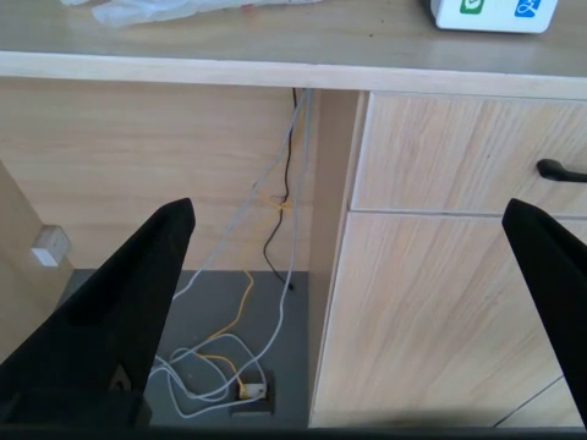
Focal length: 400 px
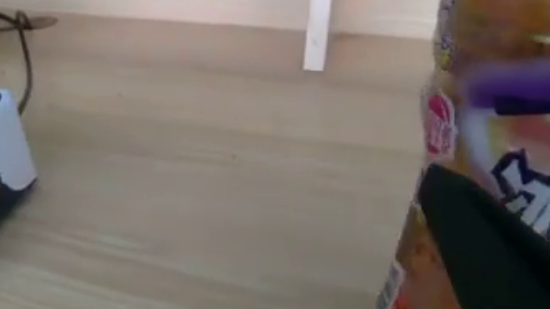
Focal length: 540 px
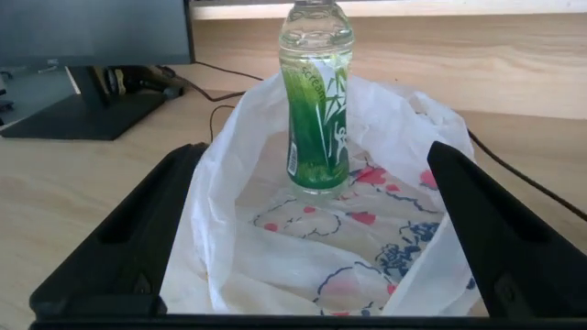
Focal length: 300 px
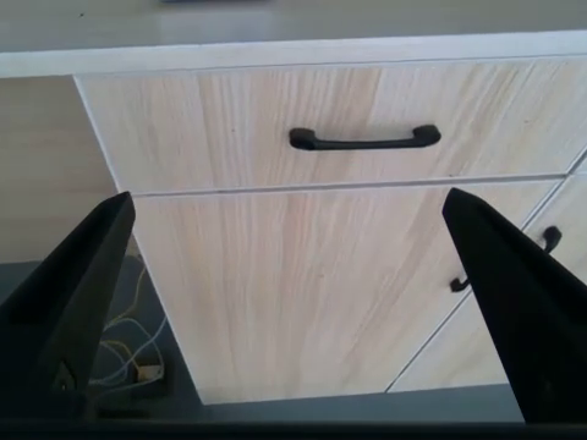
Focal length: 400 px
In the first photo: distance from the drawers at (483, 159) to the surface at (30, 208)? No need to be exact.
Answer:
Approximately 44 inches.
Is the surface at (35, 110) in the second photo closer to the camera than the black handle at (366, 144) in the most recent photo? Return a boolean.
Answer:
False
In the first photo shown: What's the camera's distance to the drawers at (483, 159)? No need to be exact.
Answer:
Approximately 13 inches.
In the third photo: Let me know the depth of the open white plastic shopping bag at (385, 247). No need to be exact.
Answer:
Approximately 11 inches.
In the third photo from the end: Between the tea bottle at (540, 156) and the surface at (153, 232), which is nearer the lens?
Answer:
The tea bottle at (540, 156).
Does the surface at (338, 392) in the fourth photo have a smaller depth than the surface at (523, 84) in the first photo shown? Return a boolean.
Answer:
False
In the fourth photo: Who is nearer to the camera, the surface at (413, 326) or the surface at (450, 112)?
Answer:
The surface at (450, 112).
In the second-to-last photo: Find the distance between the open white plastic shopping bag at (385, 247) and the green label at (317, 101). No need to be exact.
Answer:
Approximately 6 inches.
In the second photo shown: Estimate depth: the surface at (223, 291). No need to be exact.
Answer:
Approximately 11 inches.
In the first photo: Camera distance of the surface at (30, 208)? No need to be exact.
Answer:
Approximately 43 inches.
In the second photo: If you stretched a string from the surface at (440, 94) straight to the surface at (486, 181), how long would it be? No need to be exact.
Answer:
Approximately 1 inch.
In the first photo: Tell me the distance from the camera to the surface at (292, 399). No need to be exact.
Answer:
Approximately 41 inches.
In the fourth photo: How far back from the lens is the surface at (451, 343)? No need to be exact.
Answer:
Approximately 32 inches.
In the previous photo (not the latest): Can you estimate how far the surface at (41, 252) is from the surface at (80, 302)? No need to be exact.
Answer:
Approximately 13 inches.
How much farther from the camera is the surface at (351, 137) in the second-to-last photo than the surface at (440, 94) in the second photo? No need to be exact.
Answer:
9 inches.
